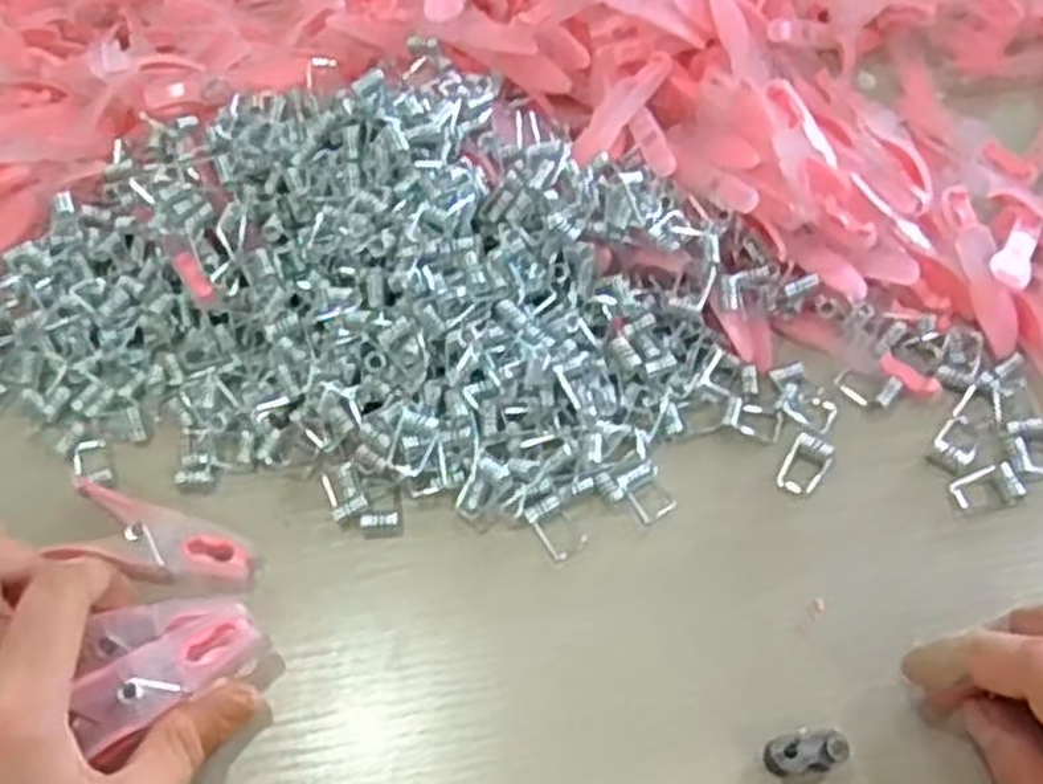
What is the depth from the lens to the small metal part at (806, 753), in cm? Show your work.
Edges: (762, 758), (850, 746)
Actual size parallel to the image plane ≈ 2.7 cm
Size in pixels = √((850 - 762)² + (758 - 746)²) = 89 px
Focal length ≈ 980 px
Distance from the camera = focal length × actual size / size in pixels = 980 × 2.7 / 89 = 29.7 cm
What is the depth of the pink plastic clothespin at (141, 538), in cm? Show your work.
Edges: (74, 487), (253, 549)
Actual size parallel to the image plane ≈ 6.9 cm
Size in pixels = √((253 - 74)² + (549 - 487)²) = 189 px
Distance from the camera = focal length × actual size / size in pixels = 980 × 6.9 / 189 = 35.8 cm
